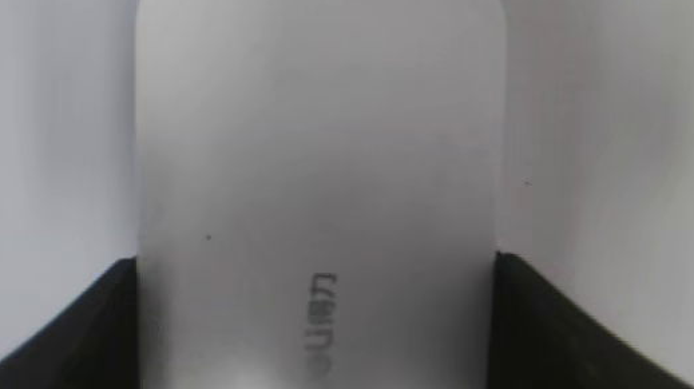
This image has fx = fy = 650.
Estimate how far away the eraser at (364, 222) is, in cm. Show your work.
Physical span ≈ 5.7 cm
Opposite edges: (140, 220), (494, 224)
Span in pixels = √((494 - 140)² + (224 - 220)²) = 354 px
Distance = focal length × physical span / span in pixels = 650 × 5.7 / 354 = 10.5 cm
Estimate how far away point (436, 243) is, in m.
0.107
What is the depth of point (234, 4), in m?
0.103
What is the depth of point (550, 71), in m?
0.165
